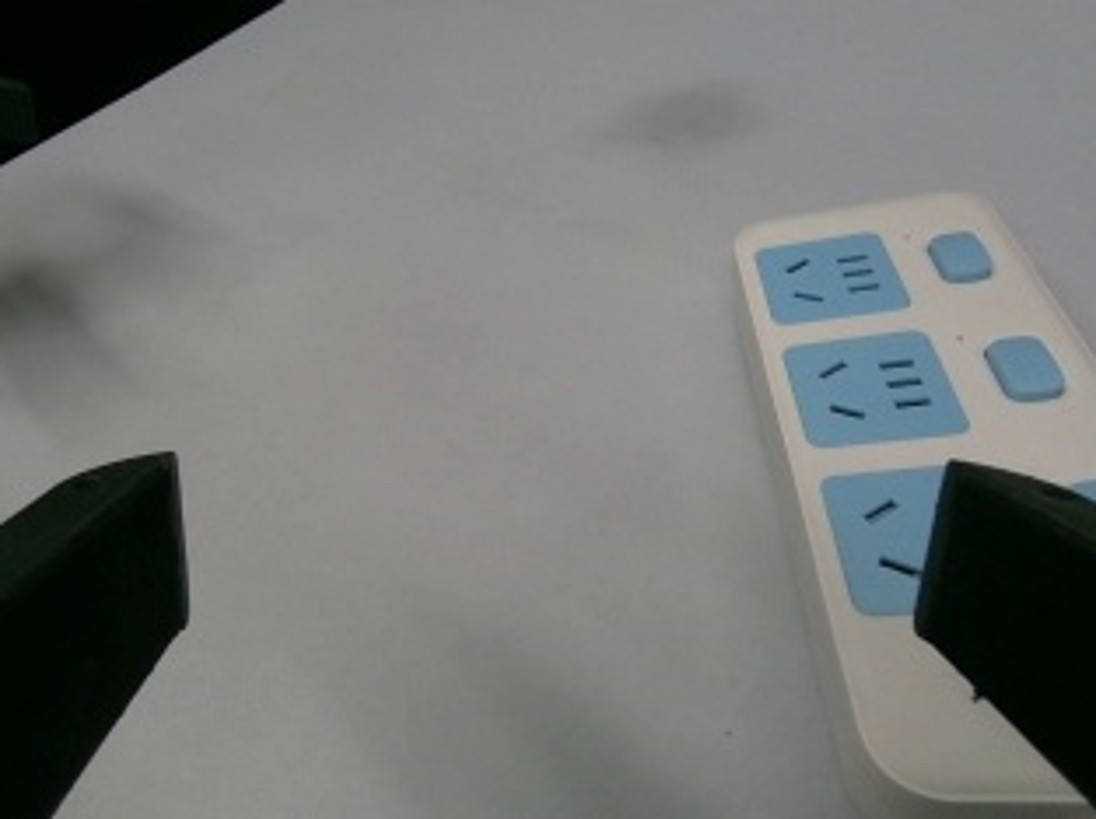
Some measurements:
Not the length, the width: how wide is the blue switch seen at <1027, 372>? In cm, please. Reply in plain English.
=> The true width of the blue switch seen at <1027, 372> is 1.4 cm.
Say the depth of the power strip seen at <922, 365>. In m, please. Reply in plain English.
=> Along the camera's viewing axis, the power strip seen at <922, 365> is 0.182 m out.
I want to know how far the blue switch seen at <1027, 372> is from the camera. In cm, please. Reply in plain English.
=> The blue switch seen at <1027, 372> lies at roughly 17.1 cm from the camera.
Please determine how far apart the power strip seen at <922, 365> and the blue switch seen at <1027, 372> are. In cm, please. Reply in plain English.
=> Taking depth into account, the power strip seen at <922, 365> and the blue switch seen at <1027, 372> are 2.1 cm apart.
